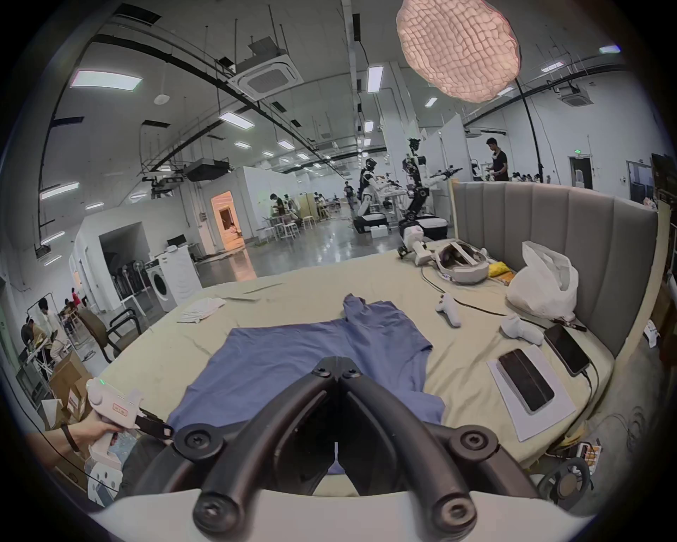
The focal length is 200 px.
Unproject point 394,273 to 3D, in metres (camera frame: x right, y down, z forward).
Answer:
(0.258, 0.009, 0.897)

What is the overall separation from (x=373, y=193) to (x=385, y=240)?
1.382m

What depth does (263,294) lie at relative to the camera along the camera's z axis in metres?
0.994

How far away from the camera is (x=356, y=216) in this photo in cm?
425.8

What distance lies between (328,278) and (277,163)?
789.8 cm

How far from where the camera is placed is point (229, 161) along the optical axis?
6.424 meters

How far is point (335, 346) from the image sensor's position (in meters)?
0.534

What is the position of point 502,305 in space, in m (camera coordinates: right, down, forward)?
(0.513, 0.105, 0.482)

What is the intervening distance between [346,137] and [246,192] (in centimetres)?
452.7

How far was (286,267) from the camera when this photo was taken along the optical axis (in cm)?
319.1

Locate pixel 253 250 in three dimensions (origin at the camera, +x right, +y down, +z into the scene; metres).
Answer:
(-2.607, -0.641, 5.757)

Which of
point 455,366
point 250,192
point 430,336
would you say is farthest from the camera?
point 250,192

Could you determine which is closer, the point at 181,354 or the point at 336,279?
the point at 181,354

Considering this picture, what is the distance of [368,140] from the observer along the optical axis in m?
6.777

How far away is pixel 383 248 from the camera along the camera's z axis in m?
2.924

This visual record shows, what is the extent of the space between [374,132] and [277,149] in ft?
12.847

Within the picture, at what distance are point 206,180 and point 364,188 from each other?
655.7 cm

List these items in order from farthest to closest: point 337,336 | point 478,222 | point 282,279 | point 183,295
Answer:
point 183,295, point 282,279, point 478,222, point 337,336

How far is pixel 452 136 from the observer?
2.250 m

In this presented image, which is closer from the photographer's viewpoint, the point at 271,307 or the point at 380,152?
the point at 271,307

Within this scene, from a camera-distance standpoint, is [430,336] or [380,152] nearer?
[430,336]

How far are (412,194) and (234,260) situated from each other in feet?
15.577

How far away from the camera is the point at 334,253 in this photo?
330.3 centimetres
